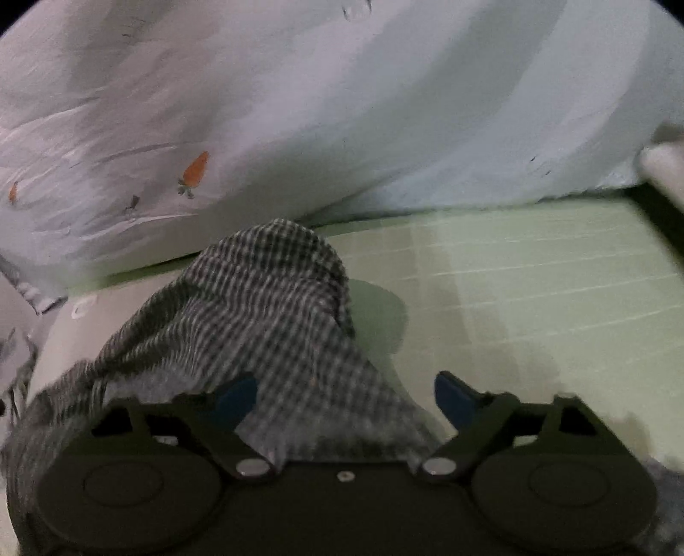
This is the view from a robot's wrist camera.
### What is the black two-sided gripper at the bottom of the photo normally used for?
Grasping and holding objects

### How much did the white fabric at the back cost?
I can't tell from the photo how much the white fabric cost.

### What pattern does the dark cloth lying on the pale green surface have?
It has a small dark and light checked pattern.

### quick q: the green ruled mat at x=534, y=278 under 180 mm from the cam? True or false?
false

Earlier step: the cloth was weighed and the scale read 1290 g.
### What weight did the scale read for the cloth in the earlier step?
The scale read 1290 g.

